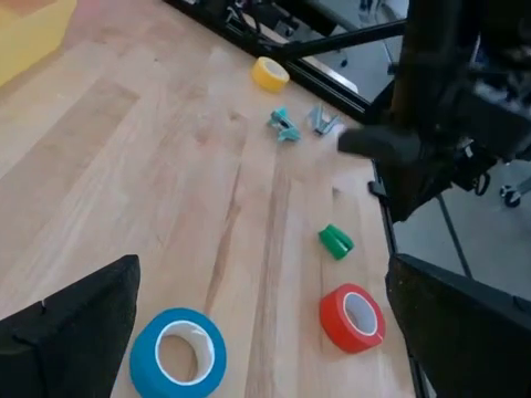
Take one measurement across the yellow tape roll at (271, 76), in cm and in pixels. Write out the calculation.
True span: about 5.9 cm
Edge pixels: (254, 63), (283, 85)
Span in pixels = sqrt((283 - 254)^2 + (85 - 63)^2) = 36 px
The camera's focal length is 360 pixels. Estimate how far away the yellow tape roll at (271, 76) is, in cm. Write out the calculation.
Depth = focal length * true span / span in pixels = 360 * 5.9 / 36 = 59.0 cm
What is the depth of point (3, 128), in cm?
30.2
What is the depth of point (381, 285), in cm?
42.0
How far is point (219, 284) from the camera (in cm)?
31.1
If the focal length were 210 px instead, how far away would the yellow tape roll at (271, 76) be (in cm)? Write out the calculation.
Depth = focal length * true span / span in pixels = 210 * 5.9 / 36 = 34.4 cm
